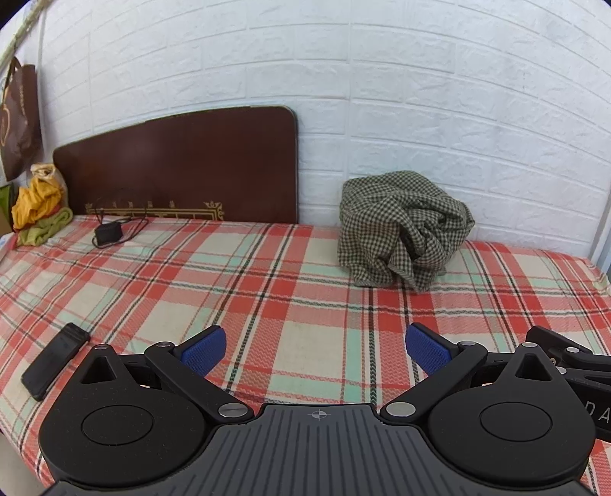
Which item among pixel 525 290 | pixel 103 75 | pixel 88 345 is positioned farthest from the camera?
pixel 103 75

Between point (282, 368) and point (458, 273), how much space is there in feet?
1.04

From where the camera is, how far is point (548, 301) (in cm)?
36.2

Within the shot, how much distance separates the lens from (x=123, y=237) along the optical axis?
1.826 feet

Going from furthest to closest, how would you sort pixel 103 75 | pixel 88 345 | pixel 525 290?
1. pixel 103 75
2. pixel 525 290
3. pixel 88 345

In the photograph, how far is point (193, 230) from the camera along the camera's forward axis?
22.75 inches

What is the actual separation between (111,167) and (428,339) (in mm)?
807

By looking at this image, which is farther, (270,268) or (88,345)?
(270,268)

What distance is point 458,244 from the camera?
412 mm

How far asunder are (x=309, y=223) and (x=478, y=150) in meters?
0.39

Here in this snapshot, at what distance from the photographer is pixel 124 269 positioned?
0.46 metres

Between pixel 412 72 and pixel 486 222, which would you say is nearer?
pixel 412 72

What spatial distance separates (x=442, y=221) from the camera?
16.12 inches

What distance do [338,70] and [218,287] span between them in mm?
430

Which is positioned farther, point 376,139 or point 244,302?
point 376,139

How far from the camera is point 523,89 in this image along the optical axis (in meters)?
0.38

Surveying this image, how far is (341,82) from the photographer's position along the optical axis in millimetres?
454

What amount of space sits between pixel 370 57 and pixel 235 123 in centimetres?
28.8

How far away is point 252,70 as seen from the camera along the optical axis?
458 millimetres

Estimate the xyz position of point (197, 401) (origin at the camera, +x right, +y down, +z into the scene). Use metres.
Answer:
(-0.031, 0.037, 0.063)

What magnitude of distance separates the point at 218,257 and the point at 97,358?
42.6cm

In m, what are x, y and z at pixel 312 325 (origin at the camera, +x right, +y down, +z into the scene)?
(-0.004, 0.085, 0.359)

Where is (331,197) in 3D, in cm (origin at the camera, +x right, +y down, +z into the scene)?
(3.0, -12.3, 57.9)
